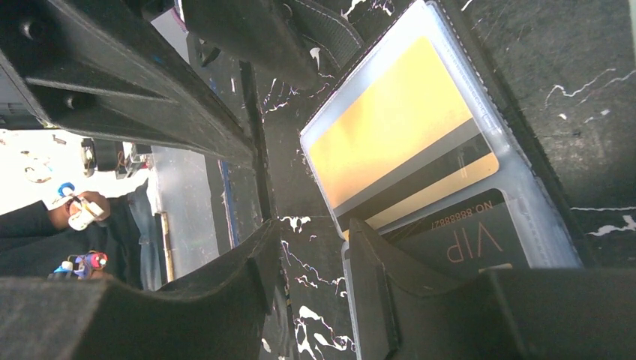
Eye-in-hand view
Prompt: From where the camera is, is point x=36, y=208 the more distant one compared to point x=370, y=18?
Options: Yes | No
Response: Yes

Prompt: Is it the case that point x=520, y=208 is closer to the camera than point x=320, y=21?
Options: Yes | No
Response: Yes

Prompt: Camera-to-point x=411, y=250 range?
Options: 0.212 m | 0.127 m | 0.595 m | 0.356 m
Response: 0.127 m

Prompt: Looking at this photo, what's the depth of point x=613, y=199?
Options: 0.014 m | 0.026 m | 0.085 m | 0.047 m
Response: 0.085 m

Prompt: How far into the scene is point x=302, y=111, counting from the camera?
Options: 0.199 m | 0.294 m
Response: 0.199 m

